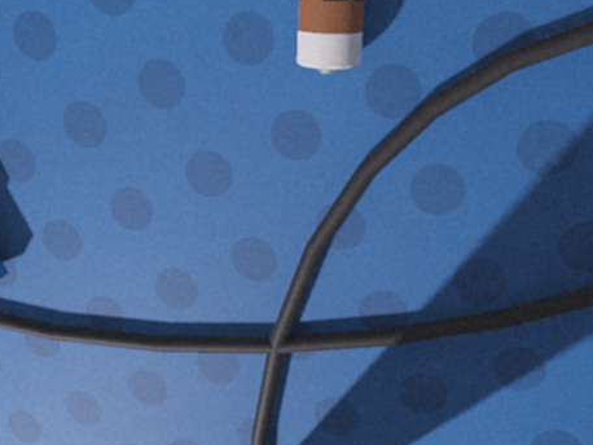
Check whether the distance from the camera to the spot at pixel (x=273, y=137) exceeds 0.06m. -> Yes
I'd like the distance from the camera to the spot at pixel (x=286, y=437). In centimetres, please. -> 14.7cm
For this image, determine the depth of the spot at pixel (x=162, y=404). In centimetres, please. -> 15.1cm
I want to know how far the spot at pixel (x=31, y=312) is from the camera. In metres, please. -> 0.151m
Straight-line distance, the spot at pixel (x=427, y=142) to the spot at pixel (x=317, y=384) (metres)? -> 0.056m
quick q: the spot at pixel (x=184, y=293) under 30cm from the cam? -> Yes
